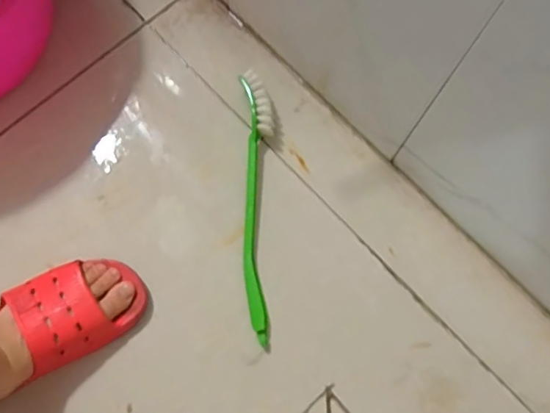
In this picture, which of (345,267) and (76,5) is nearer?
(345,267)

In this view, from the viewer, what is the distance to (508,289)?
2.131 feet

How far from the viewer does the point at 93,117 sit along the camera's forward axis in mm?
704

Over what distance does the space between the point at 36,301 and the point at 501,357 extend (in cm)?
52.6

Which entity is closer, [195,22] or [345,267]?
[345,267]

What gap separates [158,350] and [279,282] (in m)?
0.161

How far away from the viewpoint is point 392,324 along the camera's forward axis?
0.620m

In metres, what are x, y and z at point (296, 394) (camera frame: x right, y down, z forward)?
(0.024, 0.212, 0.602)

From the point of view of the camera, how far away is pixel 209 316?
2.029 ft

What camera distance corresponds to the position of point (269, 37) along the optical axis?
698mm

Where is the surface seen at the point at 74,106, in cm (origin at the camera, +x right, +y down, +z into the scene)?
(-26.8, -13.4, 70.3)

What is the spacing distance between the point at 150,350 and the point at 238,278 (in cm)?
13.0

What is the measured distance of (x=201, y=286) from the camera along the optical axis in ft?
2.061

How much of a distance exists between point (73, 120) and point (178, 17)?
0.658 feet

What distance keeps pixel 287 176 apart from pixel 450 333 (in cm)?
26.9

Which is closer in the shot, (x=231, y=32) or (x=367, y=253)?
(x=367, y=253)

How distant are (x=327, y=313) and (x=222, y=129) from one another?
0.267 m

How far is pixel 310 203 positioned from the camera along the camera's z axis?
671mm

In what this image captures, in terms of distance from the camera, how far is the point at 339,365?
2.003ft

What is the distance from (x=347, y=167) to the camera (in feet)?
2.218

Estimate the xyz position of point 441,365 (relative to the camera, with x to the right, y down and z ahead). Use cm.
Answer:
(18.9, 18.0, 61.1)
